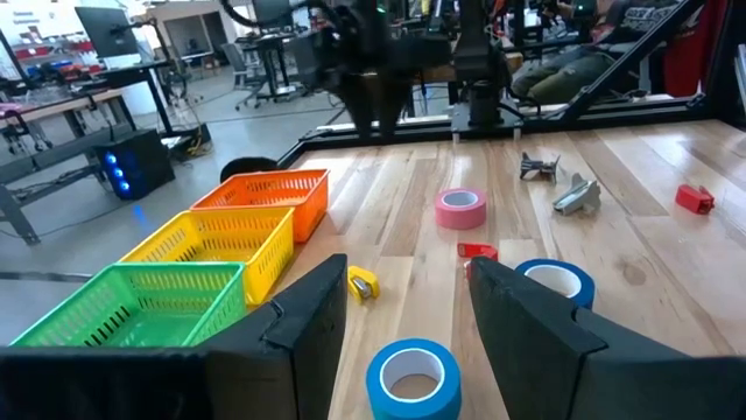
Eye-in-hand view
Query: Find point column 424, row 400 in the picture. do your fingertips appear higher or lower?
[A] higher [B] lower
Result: [A]
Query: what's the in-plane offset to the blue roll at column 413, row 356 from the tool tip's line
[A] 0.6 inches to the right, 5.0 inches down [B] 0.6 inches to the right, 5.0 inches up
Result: [A]
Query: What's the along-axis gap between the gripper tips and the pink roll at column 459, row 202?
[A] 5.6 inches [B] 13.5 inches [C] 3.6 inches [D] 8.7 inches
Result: [B]
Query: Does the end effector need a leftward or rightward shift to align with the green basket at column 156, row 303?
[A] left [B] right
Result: [A]
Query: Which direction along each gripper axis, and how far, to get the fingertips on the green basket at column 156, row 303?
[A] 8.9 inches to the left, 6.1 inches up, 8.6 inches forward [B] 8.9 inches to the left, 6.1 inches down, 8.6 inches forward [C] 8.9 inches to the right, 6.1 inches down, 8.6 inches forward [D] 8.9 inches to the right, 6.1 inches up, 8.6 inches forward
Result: [B]
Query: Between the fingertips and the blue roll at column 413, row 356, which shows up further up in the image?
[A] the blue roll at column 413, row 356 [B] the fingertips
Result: [B]
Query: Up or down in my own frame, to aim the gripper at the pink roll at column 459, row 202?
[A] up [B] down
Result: [B]
